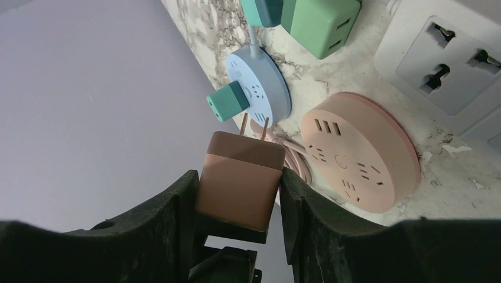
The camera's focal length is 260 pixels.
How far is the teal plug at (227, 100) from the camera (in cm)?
33.8
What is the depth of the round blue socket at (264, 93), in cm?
31.1
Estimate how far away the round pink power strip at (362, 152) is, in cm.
20.1
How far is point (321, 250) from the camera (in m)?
0.064
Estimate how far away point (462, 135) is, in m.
0.116
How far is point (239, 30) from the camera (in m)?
0.329
